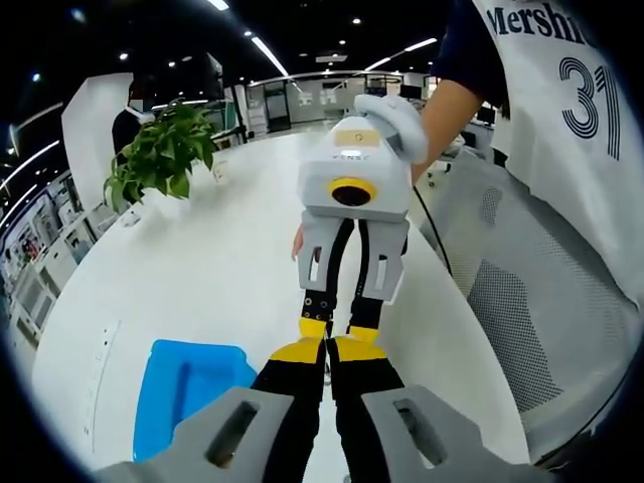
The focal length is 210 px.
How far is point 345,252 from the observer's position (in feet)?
1.11

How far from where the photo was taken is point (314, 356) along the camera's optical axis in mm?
89

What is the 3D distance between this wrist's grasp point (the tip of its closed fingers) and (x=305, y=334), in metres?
0.04

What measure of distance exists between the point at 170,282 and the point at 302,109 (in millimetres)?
6197

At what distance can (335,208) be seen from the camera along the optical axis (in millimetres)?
147

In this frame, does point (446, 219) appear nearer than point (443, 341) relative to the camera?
No

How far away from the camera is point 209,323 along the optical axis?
0.24 metres

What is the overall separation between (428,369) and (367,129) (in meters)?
0.22

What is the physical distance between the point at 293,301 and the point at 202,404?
0.585 ft

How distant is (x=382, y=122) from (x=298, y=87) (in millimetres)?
6320

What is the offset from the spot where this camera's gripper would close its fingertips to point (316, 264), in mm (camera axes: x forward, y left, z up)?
(49, 11, 42)

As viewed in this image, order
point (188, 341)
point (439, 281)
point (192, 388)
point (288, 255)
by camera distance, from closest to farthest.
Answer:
point (192, 388) < point (188, 341) < point (439, 281) < point (288, 255)

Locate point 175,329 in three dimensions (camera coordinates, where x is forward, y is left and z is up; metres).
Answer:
(0.231, 0.216, -0.125)

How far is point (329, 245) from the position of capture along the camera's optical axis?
6.45 inches

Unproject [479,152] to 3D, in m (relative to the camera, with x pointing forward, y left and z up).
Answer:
(1.779, -1.744, 1.022)

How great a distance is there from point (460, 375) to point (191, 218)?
0.65m

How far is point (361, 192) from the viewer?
0.390 feet

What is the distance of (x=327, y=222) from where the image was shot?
167 millimetres

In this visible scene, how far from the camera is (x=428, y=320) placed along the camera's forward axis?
22.1 centimetres

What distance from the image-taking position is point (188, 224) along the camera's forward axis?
481mm

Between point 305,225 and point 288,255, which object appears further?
point 288,255

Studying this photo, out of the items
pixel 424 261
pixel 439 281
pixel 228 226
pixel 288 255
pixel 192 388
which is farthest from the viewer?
pixel 228 226

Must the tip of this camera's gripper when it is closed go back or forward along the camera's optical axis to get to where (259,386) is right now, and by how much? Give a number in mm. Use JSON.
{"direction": "back", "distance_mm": 57}

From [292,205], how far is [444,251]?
341 mm

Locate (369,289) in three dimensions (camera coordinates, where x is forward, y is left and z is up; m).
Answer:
(0.148, -0.032, -0.034)

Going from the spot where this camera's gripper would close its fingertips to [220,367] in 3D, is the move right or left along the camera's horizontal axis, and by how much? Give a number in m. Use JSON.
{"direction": "left", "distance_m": 0.117}

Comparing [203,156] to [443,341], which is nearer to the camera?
[443,341]
